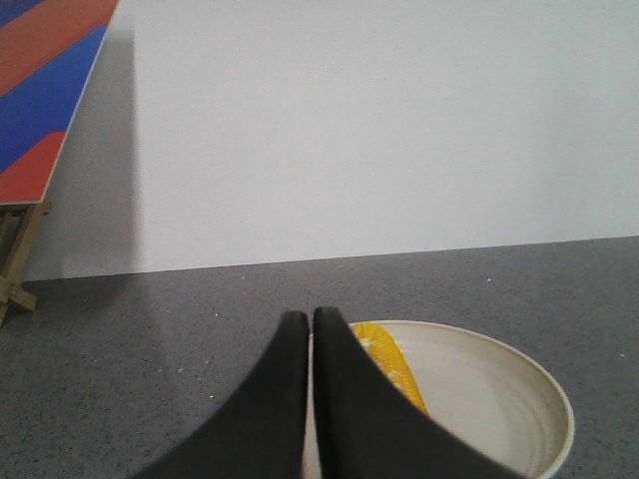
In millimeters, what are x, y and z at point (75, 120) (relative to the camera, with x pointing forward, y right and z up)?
(639, -294, 127)

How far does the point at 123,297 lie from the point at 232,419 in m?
0.560

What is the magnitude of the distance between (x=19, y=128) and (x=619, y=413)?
1.820 ft

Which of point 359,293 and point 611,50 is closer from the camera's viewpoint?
point 359,293

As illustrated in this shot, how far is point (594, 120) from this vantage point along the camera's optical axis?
62.8 centimetres

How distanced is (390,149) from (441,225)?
0.405 ft

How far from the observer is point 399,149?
2.098 feet

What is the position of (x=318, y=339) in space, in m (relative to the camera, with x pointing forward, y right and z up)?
(0.099, 0.003, -0.025)

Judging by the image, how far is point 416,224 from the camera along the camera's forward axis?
659 mm

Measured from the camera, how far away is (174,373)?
407mm

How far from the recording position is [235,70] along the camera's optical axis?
0.624 metres

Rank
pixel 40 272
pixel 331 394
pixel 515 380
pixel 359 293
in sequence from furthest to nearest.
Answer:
1. pixel 40 272
2. pixel 359 293
3. pixel 515 380
4. pixel 331 394

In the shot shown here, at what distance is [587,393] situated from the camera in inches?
13.38

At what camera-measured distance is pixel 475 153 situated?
0.639 m

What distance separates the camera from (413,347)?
0.378 meters

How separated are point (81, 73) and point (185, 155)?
164 millimetres

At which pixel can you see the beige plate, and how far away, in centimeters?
(498, 388), 32.4 centimeters

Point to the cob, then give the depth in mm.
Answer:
(390, 365), 324 mm

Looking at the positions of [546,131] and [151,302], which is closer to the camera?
[151,302]
